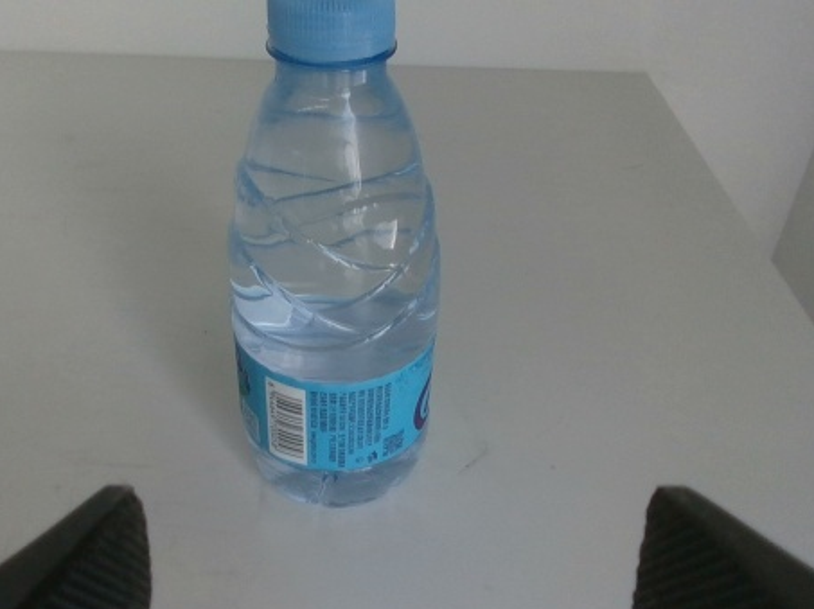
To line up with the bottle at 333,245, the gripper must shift left.
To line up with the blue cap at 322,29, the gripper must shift left.
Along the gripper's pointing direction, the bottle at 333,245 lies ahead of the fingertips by 11 centimeters.
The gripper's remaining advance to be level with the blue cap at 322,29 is 10 centimeters.
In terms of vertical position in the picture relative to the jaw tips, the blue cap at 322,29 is further up.
